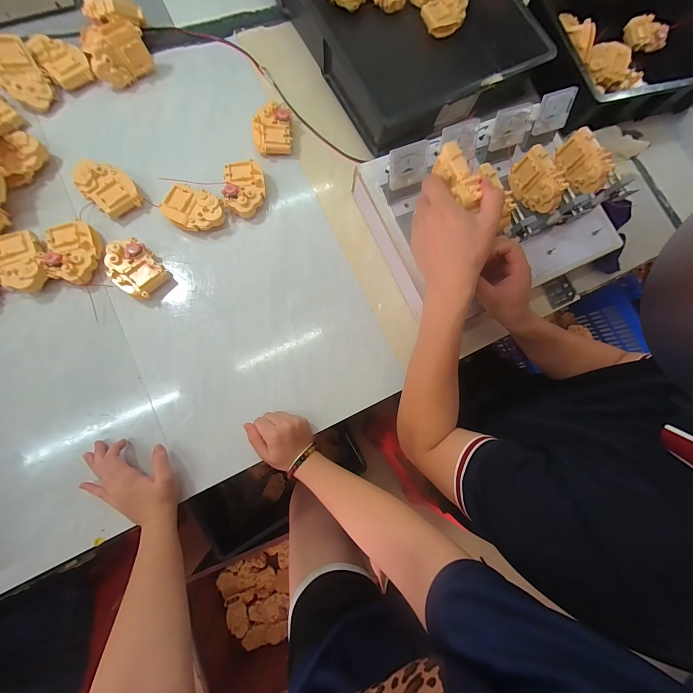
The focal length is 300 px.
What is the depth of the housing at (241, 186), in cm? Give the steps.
Edge pixels: (245, 161), (245, 219)
True size ≈ 10.5 cm
Size in pixels = 219 − 161 = 58 px
Distance from the camera = focal length × true size / size in pixels = 300 × 10.5 / 58 = 54.3 cm
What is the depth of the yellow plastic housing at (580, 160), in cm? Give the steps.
Edge pixels: (565, 139), (603, 187)
True size ≈ 10.2 cm
Size in pixels = √((603 − 565)² + (187 − 139)²) = 61 px
Distance from the camera = focal length × true size / size in pixels = 300 × 10.2 / 61 = 50.2 cm
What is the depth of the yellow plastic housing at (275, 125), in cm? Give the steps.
Edge pixels: (272, 102), (272, 156)
True size ≈ 10.2 cm
Size in pixels = 156 − 102 = 54 px
Distance from the camera = focal length × true size / size in pixels = 300 × 10.2 / 54 = 56.7 cm
